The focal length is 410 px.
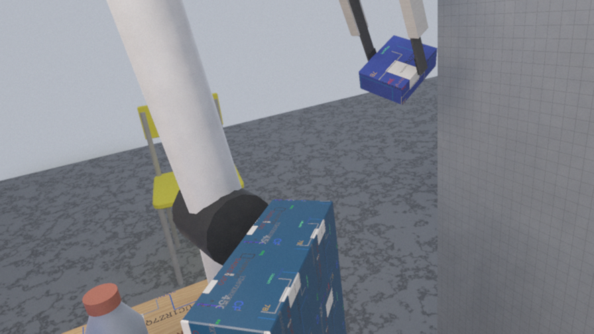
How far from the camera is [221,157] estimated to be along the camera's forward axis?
1.298 feet

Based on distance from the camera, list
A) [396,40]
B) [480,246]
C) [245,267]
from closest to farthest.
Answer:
[245,267]
[396,40]
[480,246]

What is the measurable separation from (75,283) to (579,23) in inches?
96.07

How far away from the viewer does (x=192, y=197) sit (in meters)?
0.400

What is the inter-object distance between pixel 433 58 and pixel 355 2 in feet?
0.427

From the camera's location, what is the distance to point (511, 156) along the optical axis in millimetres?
633

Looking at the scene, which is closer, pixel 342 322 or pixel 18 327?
pixel 342 322

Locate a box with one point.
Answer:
(395, 70)

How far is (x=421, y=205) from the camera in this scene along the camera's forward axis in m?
2.557

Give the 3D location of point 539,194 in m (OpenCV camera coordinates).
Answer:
(0.355, 0.040, 0.606)

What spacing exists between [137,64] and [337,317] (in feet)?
0.952

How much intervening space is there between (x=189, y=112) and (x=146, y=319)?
0.337 m

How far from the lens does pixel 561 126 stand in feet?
1.804

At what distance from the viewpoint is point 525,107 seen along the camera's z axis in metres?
0.590

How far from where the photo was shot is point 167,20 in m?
0.335

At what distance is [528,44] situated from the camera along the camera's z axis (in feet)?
1.840

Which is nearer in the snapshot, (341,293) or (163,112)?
(163,112)

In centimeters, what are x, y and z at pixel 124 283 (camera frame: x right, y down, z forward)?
(-90.4, 61.2, 216.8)
